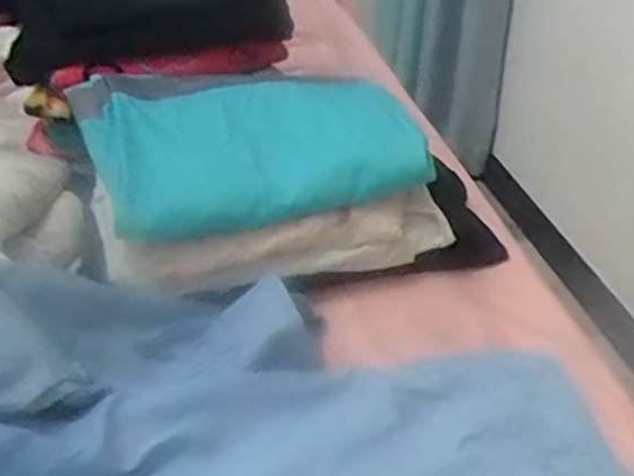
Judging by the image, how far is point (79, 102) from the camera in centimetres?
75.9

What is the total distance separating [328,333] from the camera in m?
0.659

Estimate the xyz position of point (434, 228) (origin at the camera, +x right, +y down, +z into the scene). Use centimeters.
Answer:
(10.3, -0.8, 70.9)

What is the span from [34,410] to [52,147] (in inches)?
13.80

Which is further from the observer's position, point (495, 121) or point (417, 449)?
point (495, 121)

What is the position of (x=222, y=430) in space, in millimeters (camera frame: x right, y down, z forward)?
(-66, 135, 569)

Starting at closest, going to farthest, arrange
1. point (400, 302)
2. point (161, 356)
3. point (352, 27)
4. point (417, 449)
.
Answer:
point (417, 449)
point (161, 356)
point (400, 302)
point (352, 27)

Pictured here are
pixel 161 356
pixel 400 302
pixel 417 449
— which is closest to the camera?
pixel 417 449

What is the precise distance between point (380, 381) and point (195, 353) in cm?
14.4

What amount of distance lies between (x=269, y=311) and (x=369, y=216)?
119mm

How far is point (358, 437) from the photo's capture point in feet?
1.842

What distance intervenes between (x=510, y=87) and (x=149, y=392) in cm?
129.3

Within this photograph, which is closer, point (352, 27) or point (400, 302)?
point (400, 302)

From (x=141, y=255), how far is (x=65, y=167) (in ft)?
0.696

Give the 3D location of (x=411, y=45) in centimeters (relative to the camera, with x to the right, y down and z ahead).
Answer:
(19.6, -40.1, 168.8)

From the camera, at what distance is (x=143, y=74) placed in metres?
0.756

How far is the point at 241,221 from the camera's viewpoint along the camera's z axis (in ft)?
2.115

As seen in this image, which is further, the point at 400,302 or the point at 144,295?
the point at 400,302

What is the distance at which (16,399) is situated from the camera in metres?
0.520

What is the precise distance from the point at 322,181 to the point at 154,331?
18.1 centimetres

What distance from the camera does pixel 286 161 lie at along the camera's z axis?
0.677m

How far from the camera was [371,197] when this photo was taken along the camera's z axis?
676 mm

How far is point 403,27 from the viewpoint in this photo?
166.2cm
